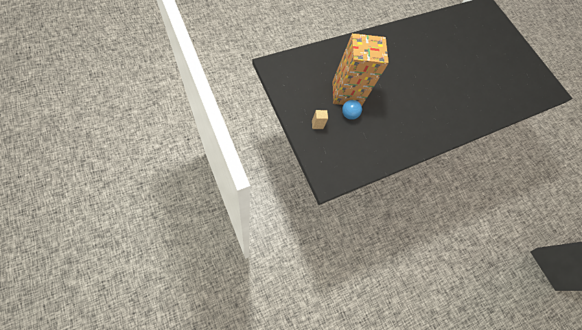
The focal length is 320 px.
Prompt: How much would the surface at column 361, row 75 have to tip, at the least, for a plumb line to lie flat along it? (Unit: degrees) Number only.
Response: 0

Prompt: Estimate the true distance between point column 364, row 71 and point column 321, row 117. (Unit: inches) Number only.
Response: 7.6

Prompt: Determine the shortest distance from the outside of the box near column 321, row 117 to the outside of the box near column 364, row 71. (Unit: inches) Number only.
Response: 3.3

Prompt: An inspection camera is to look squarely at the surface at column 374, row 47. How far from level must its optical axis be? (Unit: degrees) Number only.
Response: 90

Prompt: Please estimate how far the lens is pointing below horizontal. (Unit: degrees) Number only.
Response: 68

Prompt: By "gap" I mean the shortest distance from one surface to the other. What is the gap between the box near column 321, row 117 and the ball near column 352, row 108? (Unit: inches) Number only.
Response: 2.8

